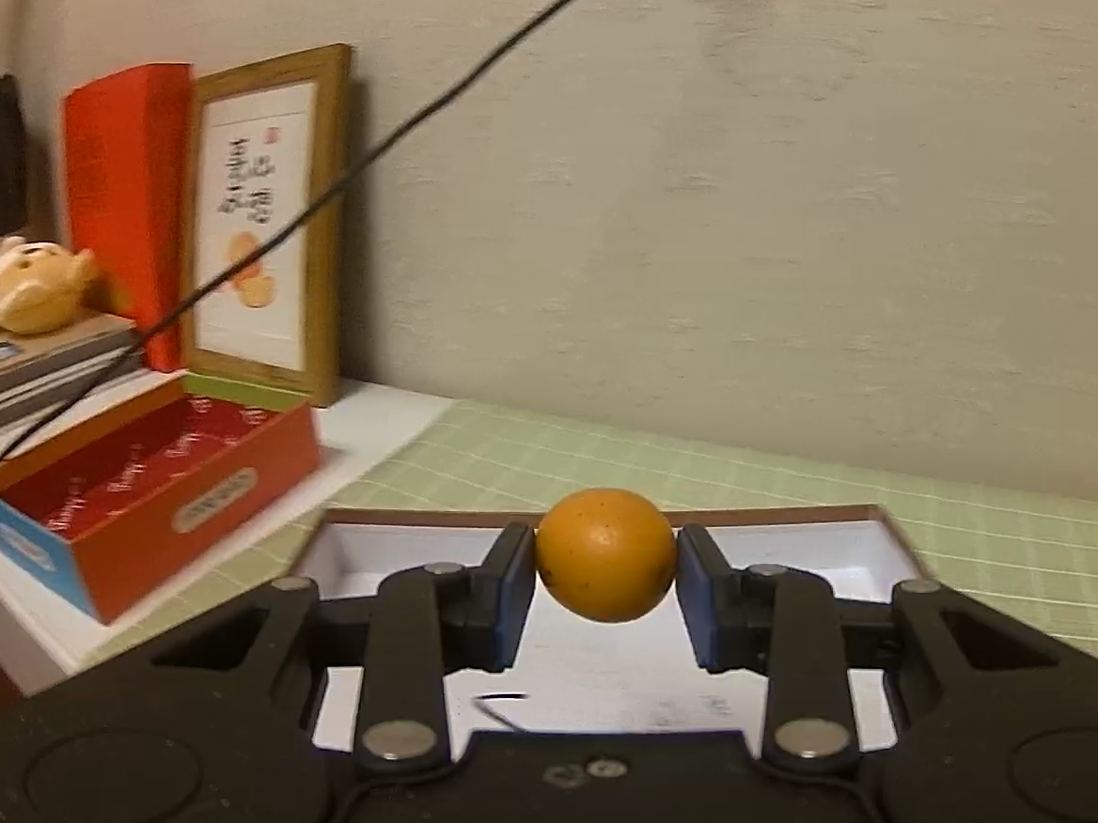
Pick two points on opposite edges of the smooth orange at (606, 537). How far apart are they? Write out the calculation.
Real size ~ 3.0 cm
Endpoints: (606, 488), (606, 624)
Size in pixels = 624 - 488 = 136 px
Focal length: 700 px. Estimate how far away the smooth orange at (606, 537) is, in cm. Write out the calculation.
Distance = focal length * real size / size in pixels = 700 * 3.0 / 136 = 15.4 cm
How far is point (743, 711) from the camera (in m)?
0.299
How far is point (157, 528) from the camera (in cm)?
36.1
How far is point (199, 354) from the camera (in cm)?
71.5
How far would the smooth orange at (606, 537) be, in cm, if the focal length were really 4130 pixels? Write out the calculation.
Distance = focal length * real size / size in pixels = 4130 * 3.0 / 136 = 91.1 cm
